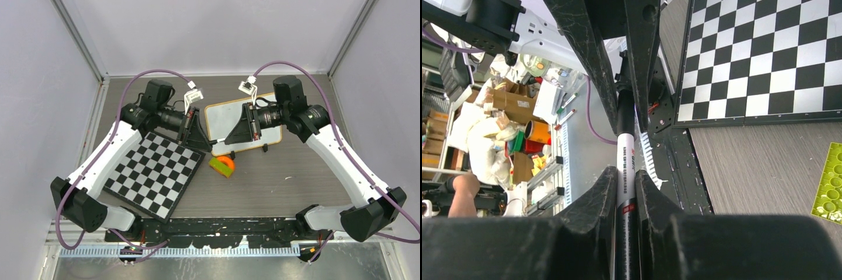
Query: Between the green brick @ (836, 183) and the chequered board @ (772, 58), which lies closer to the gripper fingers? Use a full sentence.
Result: Comparing the green brick @ (836, 183) with the chequered board @ (772, 58), the fingertips are nearer to the green brick.
